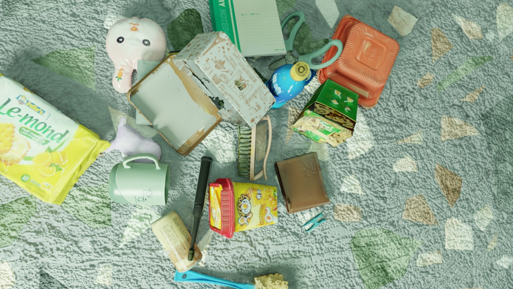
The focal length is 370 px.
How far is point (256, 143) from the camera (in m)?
0.759
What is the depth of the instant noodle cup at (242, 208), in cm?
75.9
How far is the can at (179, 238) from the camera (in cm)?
75.0
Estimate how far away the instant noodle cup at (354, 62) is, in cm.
84.2
